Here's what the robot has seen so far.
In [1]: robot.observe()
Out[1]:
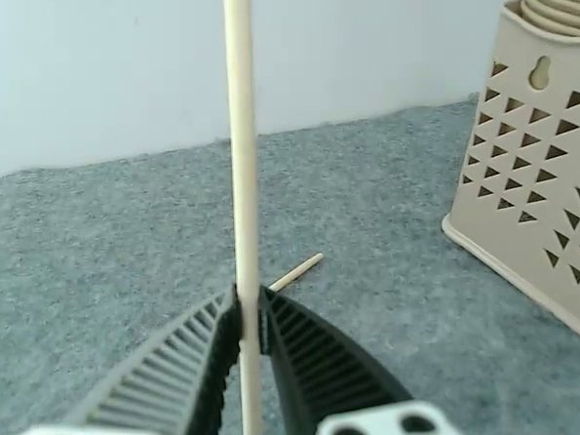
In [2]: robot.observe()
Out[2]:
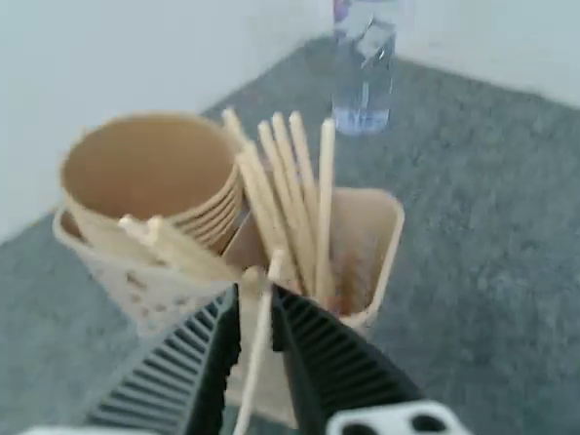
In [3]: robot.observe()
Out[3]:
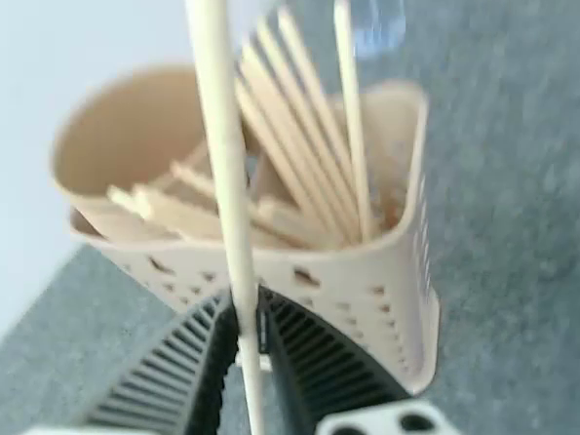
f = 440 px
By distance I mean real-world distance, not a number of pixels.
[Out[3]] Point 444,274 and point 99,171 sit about 214 mm from each other.
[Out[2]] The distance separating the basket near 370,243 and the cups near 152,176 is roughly 115 mm.
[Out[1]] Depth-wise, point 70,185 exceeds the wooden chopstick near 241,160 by 292 mm.
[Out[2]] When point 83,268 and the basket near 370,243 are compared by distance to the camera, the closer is the basket near 370,243.
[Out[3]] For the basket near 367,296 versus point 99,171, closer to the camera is the basket near 367,296.
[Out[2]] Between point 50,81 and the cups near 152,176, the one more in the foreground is the cups near 152,176.
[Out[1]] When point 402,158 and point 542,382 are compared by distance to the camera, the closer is point 542,382.
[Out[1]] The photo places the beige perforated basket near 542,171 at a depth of 252 mm.
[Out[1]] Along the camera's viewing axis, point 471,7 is 481 mm out.
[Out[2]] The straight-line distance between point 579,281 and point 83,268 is 396 mm.
